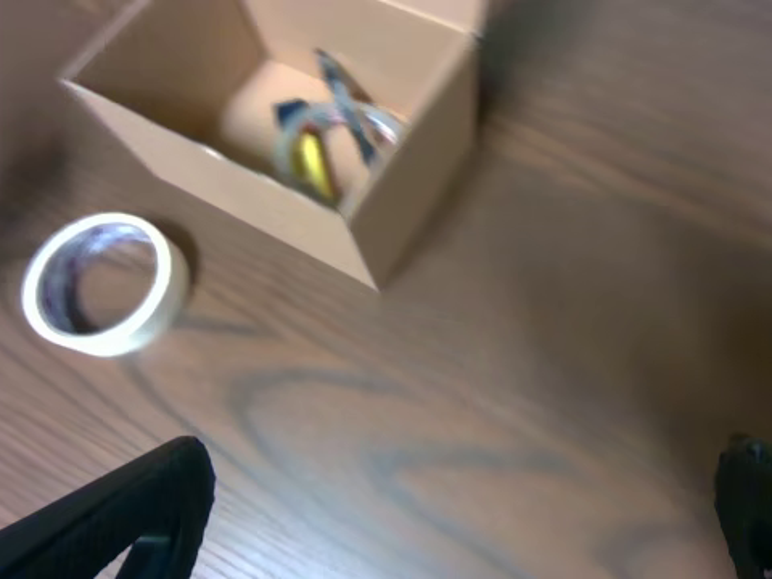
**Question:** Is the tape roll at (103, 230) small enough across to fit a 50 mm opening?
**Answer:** Nope.

